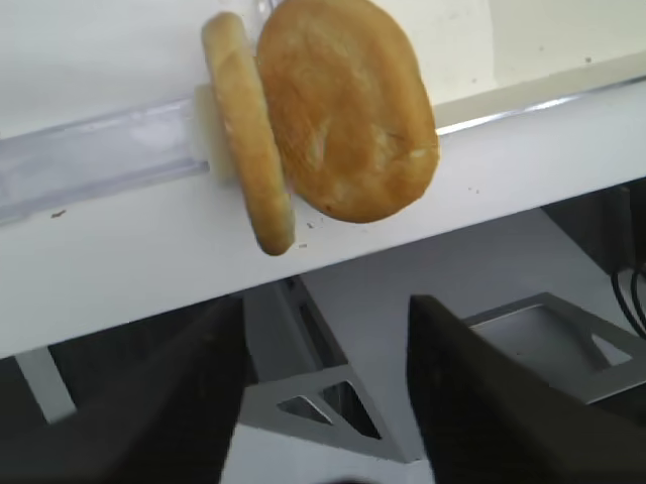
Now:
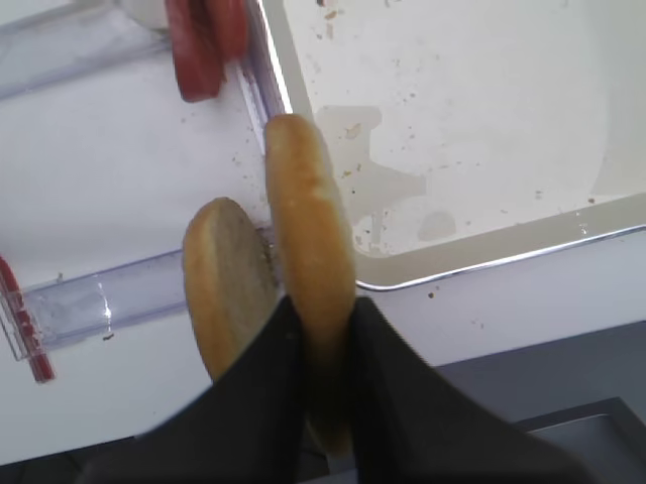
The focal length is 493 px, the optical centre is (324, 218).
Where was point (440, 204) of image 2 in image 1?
[447, 60]
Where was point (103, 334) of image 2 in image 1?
[53, 210]
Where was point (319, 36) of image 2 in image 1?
out of view
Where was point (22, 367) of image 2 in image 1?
out of view
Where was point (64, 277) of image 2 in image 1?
[0, 136]
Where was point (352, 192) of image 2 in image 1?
hidden
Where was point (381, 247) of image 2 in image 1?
hidden
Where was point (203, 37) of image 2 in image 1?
out of view
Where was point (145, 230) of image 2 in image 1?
[109, 77]
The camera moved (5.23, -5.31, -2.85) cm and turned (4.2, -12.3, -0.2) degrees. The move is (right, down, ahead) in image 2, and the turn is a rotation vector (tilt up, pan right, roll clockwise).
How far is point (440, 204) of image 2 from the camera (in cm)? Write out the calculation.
In image 1: (447, 60)
Lens distortion: small
Corrected for the turn = (447, 60) rotated by (-4.2, 12.3, 0.2) degrees = (564, 89)
Shift in x = 564 − 440 = 124 px
Pixels from centre = 564 − 324 = 240 px
Depth = (focal length × move right − pixels from centre × move ahead) ÷ shift = (493 × 5.23 − 240 × (-2.85)) ÷ 124 = (2578.39 − (-684)) ÷ 124 = 3262.39 ÷ 124 = 26.3 cm
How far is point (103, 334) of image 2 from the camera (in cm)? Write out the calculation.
In image 1: (53, 210)
Lens distortion: small
Corrected for the turn = (53, 210) rotated by (-4.2, 12.3, 0.2) degrees = (178, 245)
Shift in y = 245 − 334 = -89 px
Pixels from centre = 245 − 218 = 27 px
Depth = (focal length × move down − pixels from centre × move ahead) ÷ shift = (493 × (-5.31) − 27 × (-2.85)) ÷ (-89) = (-2617.83 − (-76.95)) ÷ (-89) = -2540.88 ÷ (-89) = 28.5 cm
